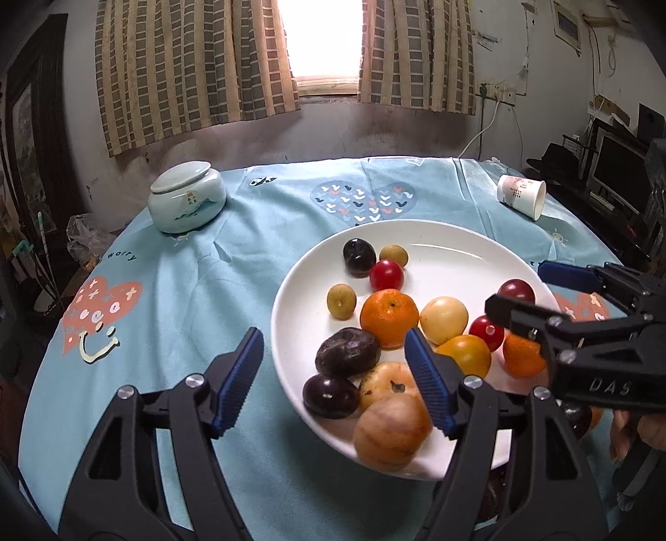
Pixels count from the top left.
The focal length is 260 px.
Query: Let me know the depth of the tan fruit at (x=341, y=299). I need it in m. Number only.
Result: 0.201
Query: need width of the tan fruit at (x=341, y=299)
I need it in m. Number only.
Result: 0.024
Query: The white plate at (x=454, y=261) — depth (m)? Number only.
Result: 0.257
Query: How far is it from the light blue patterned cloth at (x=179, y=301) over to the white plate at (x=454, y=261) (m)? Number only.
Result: 0.298
